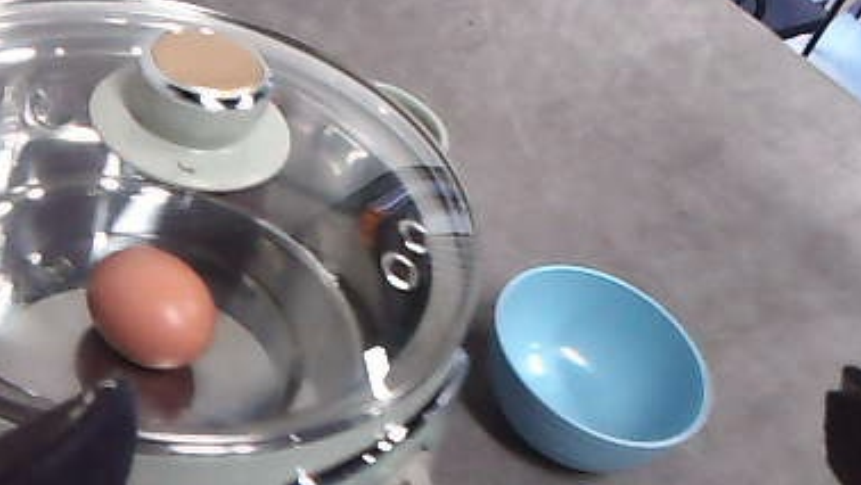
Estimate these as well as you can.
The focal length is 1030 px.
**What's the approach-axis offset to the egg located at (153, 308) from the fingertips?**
around 28.7 cm

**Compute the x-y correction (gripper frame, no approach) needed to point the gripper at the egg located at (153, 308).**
14.3 cm left, 13.0 cm down

